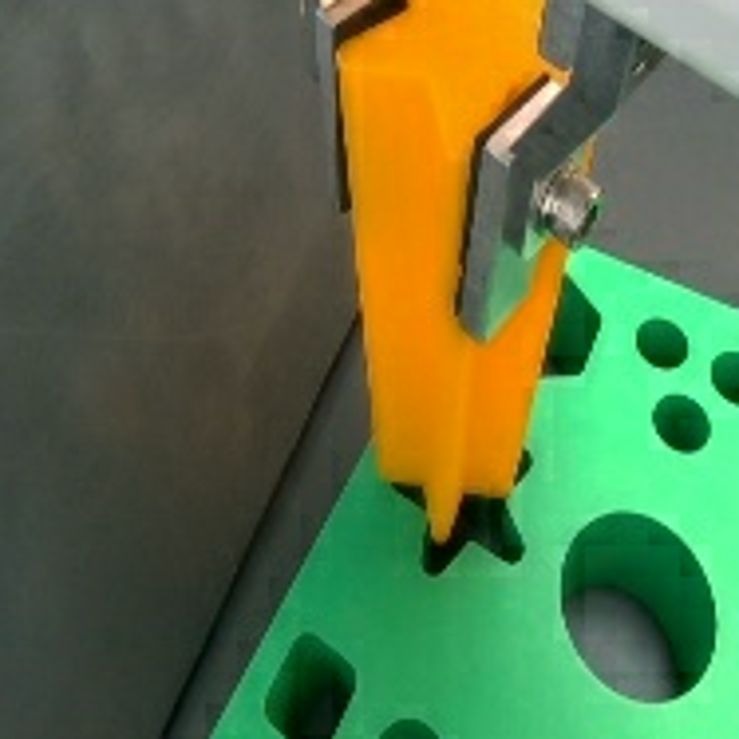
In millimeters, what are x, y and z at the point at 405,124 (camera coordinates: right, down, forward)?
(7, -36, 119)

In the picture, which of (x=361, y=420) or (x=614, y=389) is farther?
(x=361, y=420)

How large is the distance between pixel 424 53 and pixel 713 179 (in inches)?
13.13

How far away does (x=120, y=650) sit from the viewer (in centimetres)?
25.4

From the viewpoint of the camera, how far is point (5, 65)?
260 millimetres

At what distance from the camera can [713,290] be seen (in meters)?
0.339

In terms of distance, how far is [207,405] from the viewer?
29.2 centimetres

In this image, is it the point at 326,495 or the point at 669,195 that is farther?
the point at 669,195

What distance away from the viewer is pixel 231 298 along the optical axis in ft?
1.007

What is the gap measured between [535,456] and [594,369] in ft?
0.142

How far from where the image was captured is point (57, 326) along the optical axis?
0.845 ft

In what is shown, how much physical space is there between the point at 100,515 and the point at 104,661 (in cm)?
4.4

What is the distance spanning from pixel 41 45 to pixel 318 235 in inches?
5.75

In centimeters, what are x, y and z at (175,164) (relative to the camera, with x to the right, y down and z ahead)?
(-9.4, -7.5, 30.0)

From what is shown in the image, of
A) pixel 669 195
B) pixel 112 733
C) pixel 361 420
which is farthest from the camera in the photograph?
pixel 669 195

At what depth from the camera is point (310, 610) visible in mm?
230

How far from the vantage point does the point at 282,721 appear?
0.753 feet

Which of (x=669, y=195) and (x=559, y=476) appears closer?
(x=559, y=476)

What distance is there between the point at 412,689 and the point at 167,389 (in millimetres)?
148

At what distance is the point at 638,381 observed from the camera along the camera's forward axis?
259 millimetres

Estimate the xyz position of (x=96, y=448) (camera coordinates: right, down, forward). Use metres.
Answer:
(-0.114, 0.025, 0.260)

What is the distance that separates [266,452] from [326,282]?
0.265 ft

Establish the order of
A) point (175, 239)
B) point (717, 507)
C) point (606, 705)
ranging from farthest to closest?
point (175, 239), point (717, 507), point (606, 705)
